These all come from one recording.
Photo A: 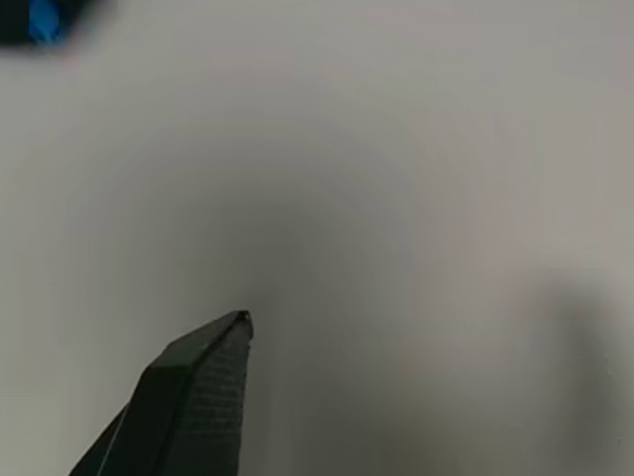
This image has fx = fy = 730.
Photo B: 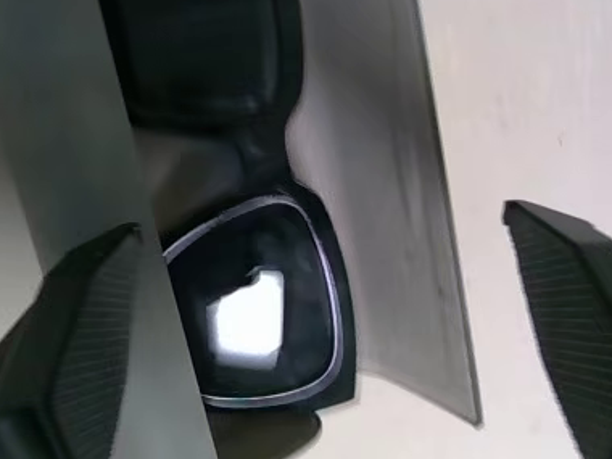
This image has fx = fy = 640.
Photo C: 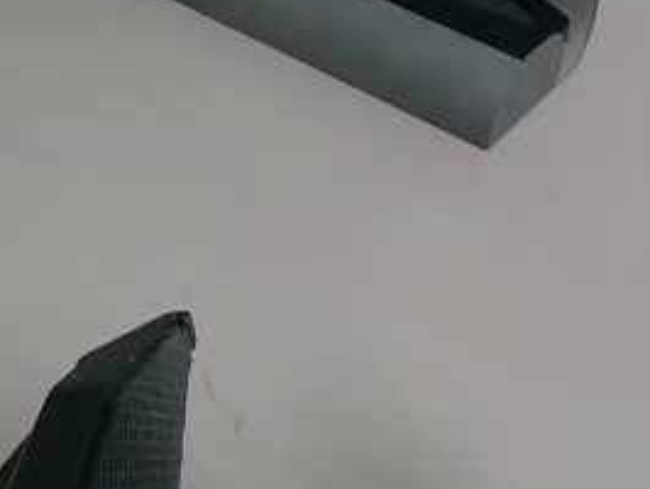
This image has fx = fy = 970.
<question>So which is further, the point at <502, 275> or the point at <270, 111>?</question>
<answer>point at <270, 111></answer>
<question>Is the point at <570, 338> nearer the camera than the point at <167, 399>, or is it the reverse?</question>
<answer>point at <167, 399></answer>
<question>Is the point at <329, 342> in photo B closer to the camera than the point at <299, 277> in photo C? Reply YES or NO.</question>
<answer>YES</answer>
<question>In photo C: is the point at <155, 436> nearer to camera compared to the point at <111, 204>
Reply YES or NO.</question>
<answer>YES</answer>
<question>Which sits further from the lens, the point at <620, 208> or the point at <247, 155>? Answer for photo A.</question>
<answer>point at <247, 155></answer>
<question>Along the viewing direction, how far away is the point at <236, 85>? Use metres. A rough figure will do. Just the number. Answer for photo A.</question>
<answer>0.19</answer>
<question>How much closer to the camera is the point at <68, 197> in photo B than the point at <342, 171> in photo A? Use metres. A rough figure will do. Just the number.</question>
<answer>0.06</answer>
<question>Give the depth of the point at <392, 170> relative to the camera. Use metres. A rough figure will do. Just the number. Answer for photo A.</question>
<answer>0.17</answer>
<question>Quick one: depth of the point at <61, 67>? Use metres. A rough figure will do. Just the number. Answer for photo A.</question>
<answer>0.20</answer>
